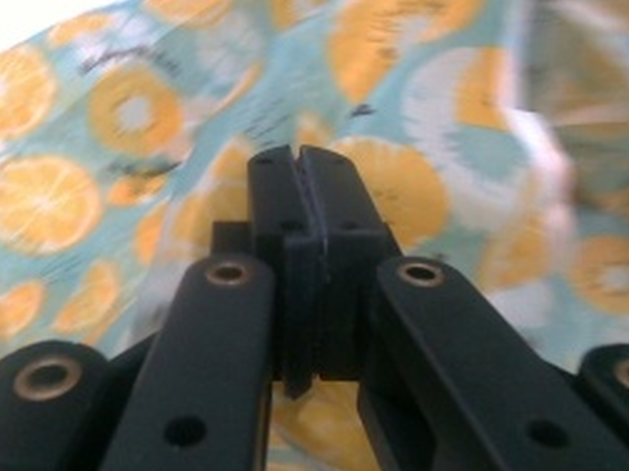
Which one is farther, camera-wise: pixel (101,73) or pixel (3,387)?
I'd go with pixel (101,73).
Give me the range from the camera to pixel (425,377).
Around 2.6 inches.
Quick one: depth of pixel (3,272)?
Its depth is about 8.1 inches.
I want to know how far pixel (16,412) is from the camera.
Looks like 2.2 inches.
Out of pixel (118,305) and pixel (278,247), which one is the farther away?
My answer is pixel (118,305).
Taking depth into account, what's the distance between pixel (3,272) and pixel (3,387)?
The distance is about 6.8 inches.
